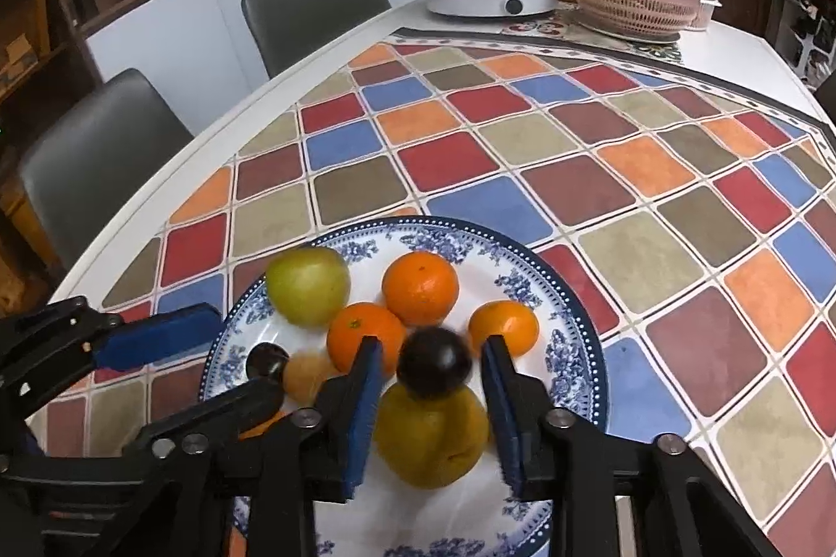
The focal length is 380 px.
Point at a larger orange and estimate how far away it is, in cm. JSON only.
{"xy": [420, 286], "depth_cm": 18.7}
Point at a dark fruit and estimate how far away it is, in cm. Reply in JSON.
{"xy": [434, 358], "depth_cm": 10.8}
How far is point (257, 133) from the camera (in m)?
0.39
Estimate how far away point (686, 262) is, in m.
0.21
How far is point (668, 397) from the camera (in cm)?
15.9
